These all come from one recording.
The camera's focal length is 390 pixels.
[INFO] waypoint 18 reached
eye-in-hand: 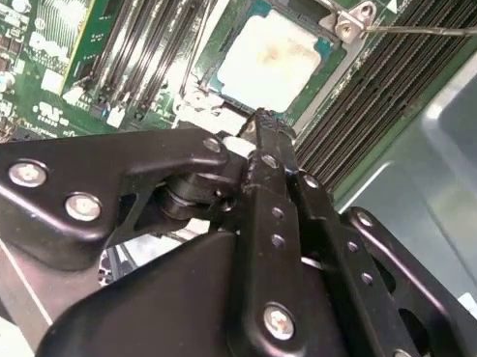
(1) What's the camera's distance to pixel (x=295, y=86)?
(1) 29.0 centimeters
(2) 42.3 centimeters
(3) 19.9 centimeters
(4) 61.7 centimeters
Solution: 3
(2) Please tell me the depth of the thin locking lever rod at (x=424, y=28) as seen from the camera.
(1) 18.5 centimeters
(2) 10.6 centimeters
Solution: 1
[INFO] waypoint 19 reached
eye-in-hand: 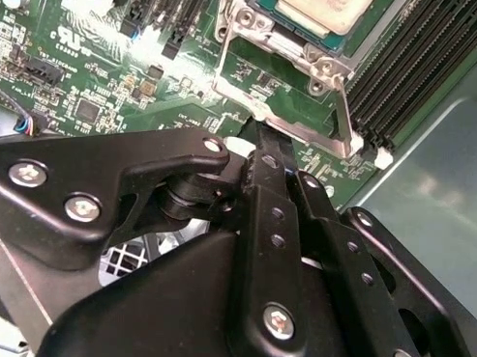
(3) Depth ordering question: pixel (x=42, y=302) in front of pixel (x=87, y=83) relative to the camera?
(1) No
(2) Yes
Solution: 2
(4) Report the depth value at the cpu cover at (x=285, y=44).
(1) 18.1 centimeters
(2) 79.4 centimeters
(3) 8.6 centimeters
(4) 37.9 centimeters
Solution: 1
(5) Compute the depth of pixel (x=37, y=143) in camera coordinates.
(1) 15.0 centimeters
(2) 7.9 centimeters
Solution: 2
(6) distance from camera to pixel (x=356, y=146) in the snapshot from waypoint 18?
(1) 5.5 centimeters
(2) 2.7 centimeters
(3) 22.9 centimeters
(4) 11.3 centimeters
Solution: 3
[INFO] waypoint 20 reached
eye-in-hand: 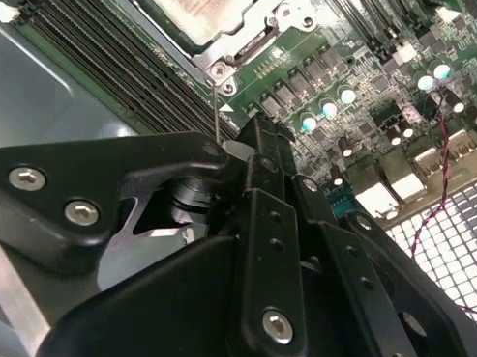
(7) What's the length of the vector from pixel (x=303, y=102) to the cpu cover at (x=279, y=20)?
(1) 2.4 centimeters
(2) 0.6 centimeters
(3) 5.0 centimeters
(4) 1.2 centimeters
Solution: 3
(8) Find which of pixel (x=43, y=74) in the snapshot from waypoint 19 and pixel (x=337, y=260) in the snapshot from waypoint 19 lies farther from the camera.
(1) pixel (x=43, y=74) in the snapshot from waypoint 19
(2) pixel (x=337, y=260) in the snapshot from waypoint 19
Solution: 1
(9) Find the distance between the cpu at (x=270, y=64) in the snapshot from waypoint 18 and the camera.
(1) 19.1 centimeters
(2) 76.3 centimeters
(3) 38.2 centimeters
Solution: 1
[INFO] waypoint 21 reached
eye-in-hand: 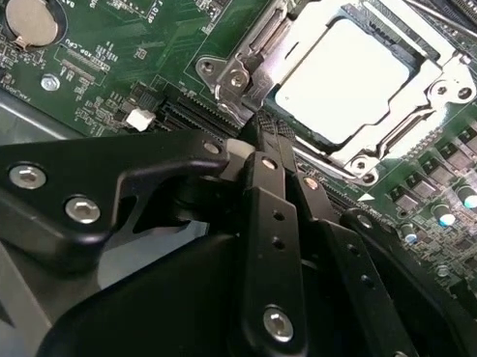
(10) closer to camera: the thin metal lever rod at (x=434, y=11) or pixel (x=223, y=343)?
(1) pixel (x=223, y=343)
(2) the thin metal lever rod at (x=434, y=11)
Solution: 1
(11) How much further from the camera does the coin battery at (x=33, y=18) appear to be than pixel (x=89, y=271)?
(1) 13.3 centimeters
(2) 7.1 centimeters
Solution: 2
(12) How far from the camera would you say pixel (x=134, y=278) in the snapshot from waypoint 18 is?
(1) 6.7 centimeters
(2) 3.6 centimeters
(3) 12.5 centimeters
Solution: 1
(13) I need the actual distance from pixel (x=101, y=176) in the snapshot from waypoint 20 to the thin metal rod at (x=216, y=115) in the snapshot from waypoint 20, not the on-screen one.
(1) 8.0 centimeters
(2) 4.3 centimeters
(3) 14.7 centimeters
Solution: 3
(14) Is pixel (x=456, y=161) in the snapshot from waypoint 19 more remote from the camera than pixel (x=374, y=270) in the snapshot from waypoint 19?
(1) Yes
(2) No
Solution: 1
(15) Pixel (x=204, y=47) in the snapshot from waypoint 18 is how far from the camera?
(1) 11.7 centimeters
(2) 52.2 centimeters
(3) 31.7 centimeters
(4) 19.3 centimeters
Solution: 4
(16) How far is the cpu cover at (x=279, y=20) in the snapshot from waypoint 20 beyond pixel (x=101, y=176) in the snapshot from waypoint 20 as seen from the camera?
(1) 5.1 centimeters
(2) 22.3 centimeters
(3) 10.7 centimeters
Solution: 3
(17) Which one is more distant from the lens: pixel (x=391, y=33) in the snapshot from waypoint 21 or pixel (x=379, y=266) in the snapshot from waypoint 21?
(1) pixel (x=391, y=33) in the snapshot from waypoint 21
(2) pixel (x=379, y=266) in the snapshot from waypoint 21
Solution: 1
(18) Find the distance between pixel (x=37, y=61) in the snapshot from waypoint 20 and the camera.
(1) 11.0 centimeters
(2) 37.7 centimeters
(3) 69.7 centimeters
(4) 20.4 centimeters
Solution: 4
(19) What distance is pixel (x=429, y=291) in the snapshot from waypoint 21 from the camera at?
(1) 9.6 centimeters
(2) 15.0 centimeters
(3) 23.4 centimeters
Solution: 1
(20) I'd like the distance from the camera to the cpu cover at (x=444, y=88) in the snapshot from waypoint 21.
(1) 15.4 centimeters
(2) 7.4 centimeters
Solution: 1
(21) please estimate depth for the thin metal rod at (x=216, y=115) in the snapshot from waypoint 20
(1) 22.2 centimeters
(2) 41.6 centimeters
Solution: 1
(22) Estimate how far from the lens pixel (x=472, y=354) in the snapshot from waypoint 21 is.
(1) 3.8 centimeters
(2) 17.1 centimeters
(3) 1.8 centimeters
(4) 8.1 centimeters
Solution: 4
